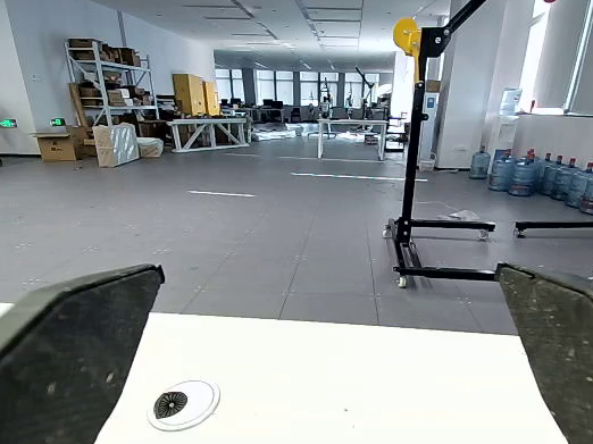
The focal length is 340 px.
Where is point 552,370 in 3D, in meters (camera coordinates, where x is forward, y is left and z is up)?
(0.069, -0.056, -0.032)

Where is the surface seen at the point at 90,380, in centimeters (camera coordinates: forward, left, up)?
(7.0, 4.2, -3.2)

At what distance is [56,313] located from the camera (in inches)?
2.49

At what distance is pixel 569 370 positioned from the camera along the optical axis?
6.4 cm

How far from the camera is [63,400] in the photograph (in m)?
0.063

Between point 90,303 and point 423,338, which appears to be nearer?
point 90,303

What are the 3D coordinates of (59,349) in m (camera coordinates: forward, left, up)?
(0.064, 0.043, -0.023)

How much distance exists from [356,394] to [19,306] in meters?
0.297

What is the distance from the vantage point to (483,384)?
309mm

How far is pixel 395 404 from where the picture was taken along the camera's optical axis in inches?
11.39

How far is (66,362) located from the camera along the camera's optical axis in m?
0.065

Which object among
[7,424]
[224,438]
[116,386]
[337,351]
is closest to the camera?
[7,424]

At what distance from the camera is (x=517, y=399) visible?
291 millimetres

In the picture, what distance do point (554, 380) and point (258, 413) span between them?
10.62 inches

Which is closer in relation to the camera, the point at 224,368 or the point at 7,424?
the point at 7,424

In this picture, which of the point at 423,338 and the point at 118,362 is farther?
the point at 423,338

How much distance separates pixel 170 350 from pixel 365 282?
1722mm

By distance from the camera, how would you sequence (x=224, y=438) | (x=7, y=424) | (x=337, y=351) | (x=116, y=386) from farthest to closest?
1. (x=337, y=351)
2. (x=224, y=438)
3. (x=116, y=386)
4. (x=7, y=424)

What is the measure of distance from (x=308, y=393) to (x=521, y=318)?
266mm

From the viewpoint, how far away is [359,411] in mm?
284

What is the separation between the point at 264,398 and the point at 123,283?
0.265m

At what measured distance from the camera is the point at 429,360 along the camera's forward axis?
0.342 meters
